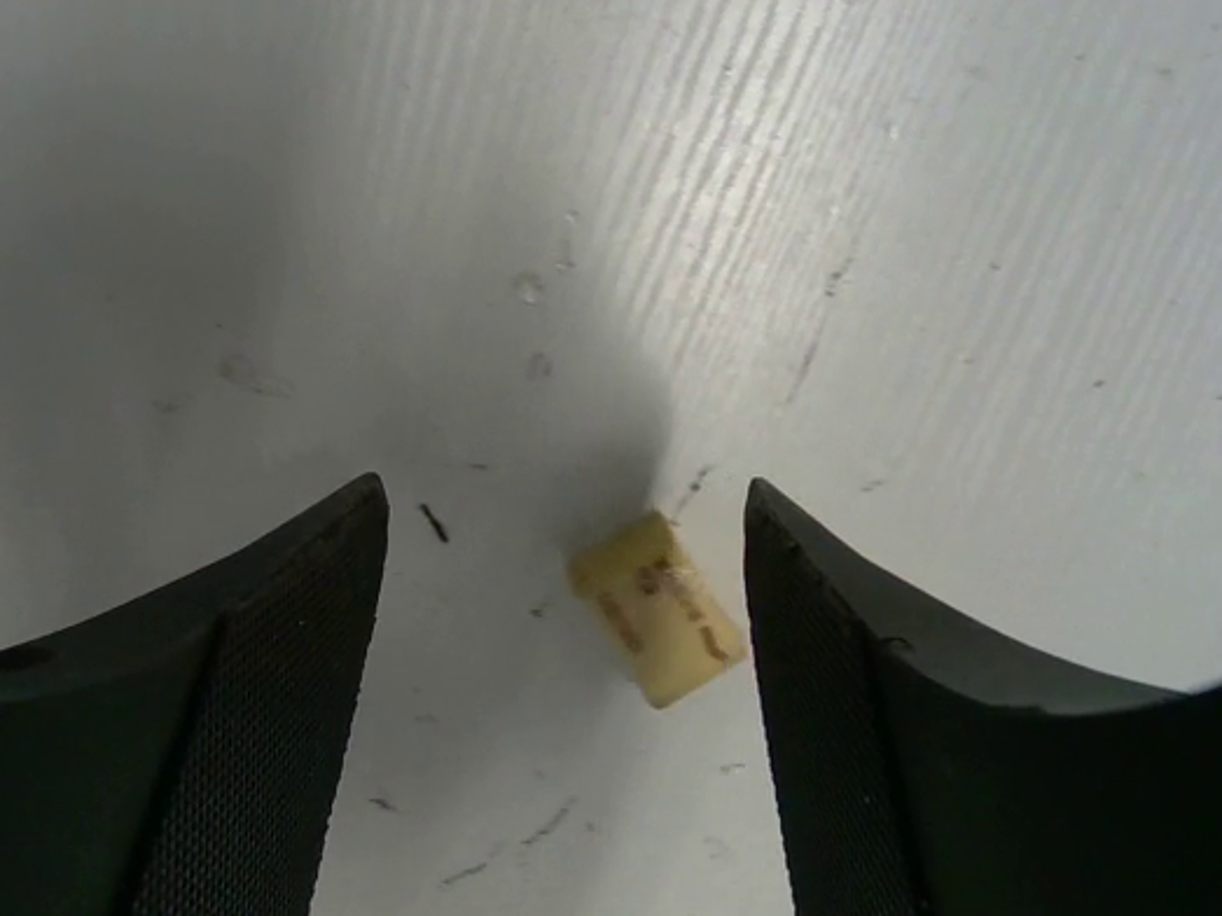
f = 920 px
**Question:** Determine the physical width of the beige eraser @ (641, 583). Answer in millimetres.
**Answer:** 20 millimetres

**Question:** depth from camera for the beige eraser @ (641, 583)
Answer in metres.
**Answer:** 0.171 metres

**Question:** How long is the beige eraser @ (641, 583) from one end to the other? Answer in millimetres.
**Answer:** 33 millimetres

